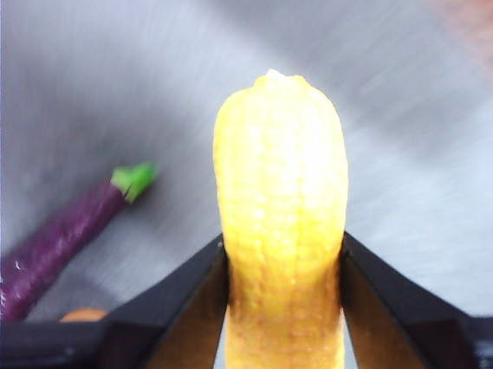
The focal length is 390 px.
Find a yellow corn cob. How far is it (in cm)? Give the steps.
Location: (280, 158)
Opposite edges: (222, 220), (344, 220)
Apparent span = 344 - 222 = 122 px
Actual span: about 3.9 cm
Distance from the camera = focal length * actual span / apparent span = 390 * 3.9 / 122 = 12.5 cm
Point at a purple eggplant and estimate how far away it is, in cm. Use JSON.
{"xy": [35, 263], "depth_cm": 26.8}
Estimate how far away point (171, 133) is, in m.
0.342
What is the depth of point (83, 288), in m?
0.300
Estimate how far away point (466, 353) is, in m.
0.086
